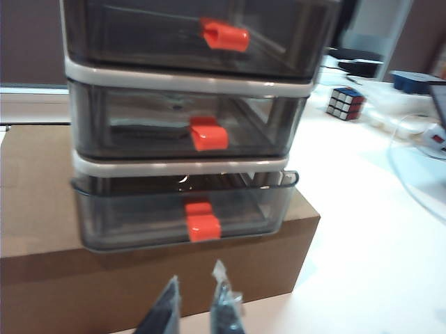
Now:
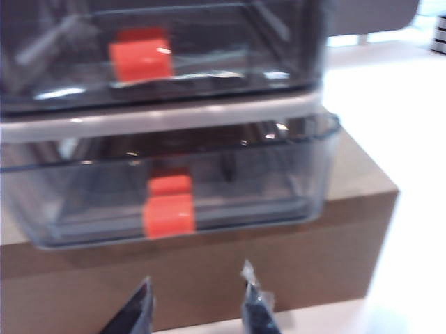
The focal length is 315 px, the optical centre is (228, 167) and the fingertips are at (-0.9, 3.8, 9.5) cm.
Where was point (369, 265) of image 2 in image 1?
[297, 267]
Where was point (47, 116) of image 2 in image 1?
[129, 161]
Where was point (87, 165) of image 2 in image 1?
[145, 194]
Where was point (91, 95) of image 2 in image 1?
[161, 150]
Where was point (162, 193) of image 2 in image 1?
[195, 213]
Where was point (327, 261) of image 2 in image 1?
[273, 264]
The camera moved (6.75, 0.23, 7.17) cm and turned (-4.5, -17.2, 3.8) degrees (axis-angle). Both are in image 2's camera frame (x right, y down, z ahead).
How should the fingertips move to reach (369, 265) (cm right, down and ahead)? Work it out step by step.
Same point in image 1: (297, 267)
Lens distortion: small
Corrected for the turn = (297, 267) rotated by (4.5, 17.2, -3.8) degrees = (410, 242)
Disparity in x = 410 - 369 = 41 px
Pixels from centre = 410 - 228 = 182 px
Depth = (focal length * move right - pixels from centre * move ahead) / disparity = (315 * 6.75 - 182 * 7.17) / 41 = (2126.25 - 1304.94) / 41 = 821.31 / 41 = 20.0 cm
Right of the camera ~ 8.8 cm
Down from the camera ~ 6.1 cm
From the fingertips = (right, down, depth) - fingertips = (8.8, 6.1, 20.0) - (-0.9, 3.8, 9.5) = (9.7, 2.3, 10.5) cm
Between the fingers? no
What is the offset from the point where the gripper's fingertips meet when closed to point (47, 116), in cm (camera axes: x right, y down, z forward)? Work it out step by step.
Same point in image 1: (129, 161)
Lens distortion: small
Corrected for the turn = (129, 161) rotated by (4.5, 17.2, -3.8) degrees = (225, 140)
Disparity in x = 225 - 47 = 178 px
Pixels from centre = 225 - 228 = -3 px
Depth = (focal length * move right - pixels from centre * move ahead) / disparity = (315 * 6.75 - (-3) * 7.17) / 178 = (2126.25 - (-21.51)) / 178 = 2147.76 / 178 = 12.1 cm
Right of the camera = (x - centre x) * depth / focal length = (47 - 228) * 12.1 / 315 = -7.0 cm
Down from the camera = (y - centre y) * depth / focal length = (116 - 167) * 12.1 / 315 = -2.0 cm
From the fingertips = (right, down, depth) - fingertips = (-7.0, -2.0, 12.1) - (-0.9, 3.8, 9.5) = (-6.1, -5.8, 2.6) cm
Between the fingers? no
